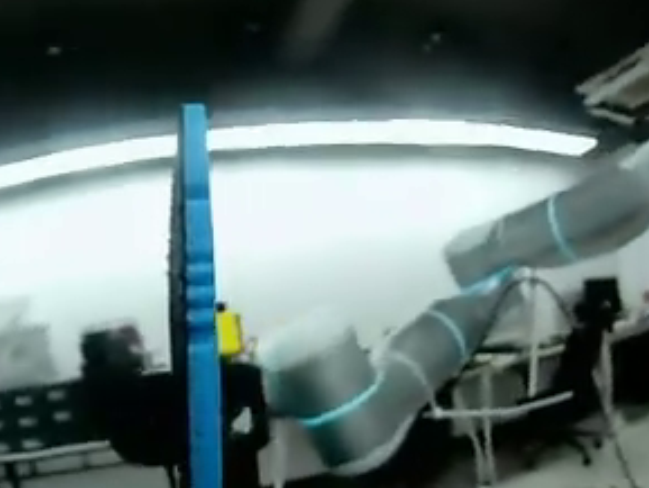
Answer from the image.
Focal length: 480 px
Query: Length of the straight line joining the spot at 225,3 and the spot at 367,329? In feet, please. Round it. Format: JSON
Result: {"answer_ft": 8}
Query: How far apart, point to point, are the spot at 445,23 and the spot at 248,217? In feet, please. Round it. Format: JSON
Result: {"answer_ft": 7}
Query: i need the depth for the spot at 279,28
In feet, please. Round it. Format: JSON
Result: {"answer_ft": 9}
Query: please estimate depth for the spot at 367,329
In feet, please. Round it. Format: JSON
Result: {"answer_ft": 11}
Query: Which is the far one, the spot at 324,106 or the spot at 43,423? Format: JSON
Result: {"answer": "spot at 324,106"}
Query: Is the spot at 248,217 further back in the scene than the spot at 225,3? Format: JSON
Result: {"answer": true}
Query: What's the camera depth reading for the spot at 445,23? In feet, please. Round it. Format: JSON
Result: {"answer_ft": 11}
